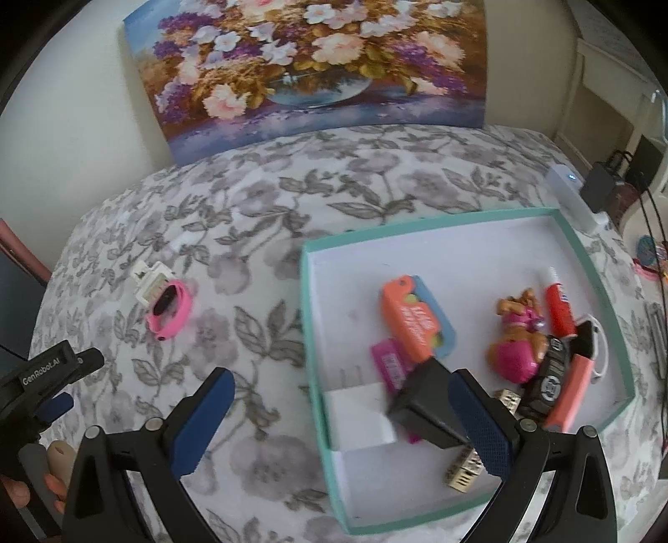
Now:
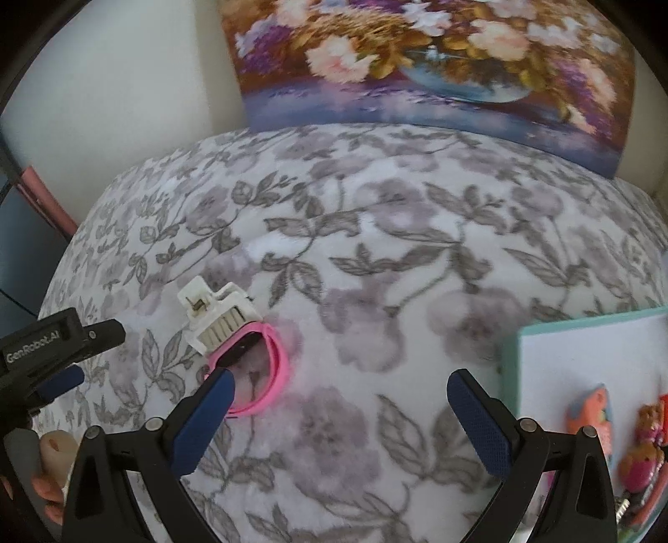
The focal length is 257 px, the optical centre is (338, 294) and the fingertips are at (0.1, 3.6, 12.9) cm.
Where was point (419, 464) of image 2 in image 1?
[260, 346]
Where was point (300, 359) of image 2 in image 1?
[196, 297]
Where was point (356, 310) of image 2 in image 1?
[225, 263]
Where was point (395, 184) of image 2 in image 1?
[259, 184]
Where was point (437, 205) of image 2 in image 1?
[282, 190]
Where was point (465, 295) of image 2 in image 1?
[290, 239]
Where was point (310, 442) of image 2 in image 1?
[200, 343]
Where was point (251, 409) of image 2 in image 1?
[171, 331]
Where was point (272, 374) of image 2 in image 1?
[181, 308]
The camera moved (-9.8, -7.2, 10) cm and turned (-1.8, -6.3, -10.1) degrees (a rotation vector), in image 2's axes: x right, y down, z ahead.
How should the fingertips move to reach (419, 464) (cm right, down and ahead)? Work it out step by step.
In image 1: (260, 346)
Lens distortion: too large to triangulate
Depth ≈ 12.1 cm
Right of the camera ≈ 4.7 cm
Down from the camera ≈ 10.0 cm
From the fingertips = (right, down, depth) − fingertips = (4.7, 10.0, 12.1) − (0.1, 3.6, 12.9) = (4.6, 6.4, -0.8) cm
Is that point where the fingertips would close? no
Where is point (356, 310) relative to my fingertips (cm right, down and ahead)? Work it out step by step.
In image 1: (225, 263)
Lens distortion: too large to triangulate
Depth ≈ 17.2 cm
Right of the camera = (x − centre x) × depth ÷ focal length = (356 − 338) × 17.2 ÷ 257 = 1.2 cm
Down from the camera = (y − centre y) × depth ÷ focal length = (310 − 294) × 17.2 ÷ 257 = 1.1 cm
From the fingertips = (right, down, depth) − fingertips = (1.2, 1.1, 17.2) − (0.1, 3.6, 12.9) = (1.1, -2.5, 4.3) cm
Is that point where the fingertips would close? no
